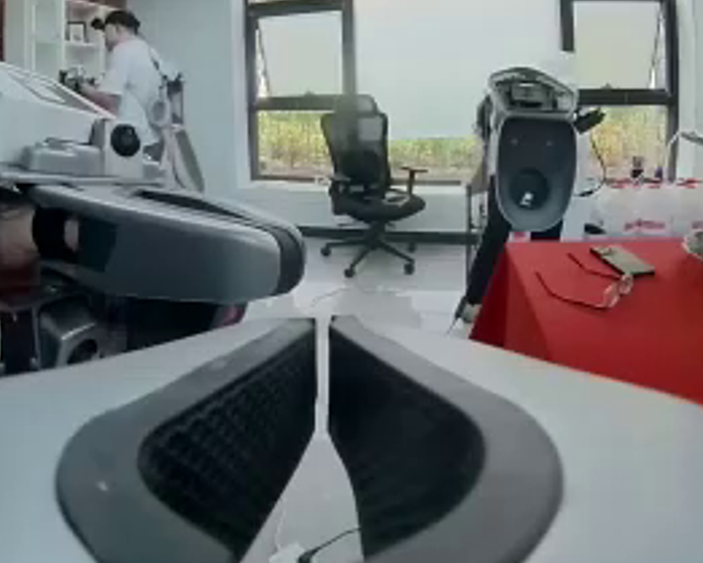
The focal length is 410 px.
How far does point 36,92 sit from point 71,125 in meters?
0.024

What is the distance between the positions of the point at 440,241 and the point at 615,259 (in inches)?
92.98

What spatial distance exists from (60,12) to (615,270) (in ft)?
10.424

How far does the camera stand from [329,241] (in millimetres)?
3159

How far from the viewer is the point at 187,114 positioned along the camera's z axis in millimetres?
3143

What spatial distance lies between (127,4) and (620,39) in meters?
4.316

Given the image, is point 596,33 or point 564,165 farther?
point 596,33

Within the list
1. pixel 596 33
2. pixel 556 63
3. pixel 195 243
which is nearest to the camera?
pixel 195 243

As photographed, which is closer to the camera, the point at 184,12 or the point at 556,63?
the point at 556,63

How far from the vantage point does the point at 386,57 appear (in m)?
2.886

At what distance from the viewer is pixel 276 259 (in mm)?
134

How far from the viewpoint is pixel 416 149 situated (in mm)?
3157

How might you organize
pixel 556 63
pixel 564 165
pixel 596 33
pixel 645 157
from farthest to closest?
pixel 645 157 → pixel 596 33 → pixel 556 63 → pixel 564 165

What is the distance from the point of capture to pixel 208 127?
124.82 inches

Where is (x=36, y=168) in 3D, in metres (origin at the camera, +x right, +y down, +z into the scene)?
(-0.135, -0.038, 0.143)

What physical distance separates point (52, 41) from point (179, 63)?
3.781 ft

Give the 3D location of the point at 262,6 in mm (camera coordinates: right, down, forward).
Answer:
(-767, -2272, 2849)

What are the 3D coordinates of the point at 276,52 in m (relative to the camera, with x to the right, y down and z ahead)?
(-0.655, -1.916, 3.059)

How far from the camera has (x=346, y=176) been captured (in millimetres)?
2806

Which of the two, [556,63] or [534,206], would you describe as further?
[556,63]

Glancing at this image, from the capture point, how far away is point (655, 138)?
279.0 cm

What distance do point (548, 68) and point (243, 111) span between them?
7.969 ft

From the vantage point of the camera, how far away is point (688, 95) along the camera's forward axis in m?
2.380
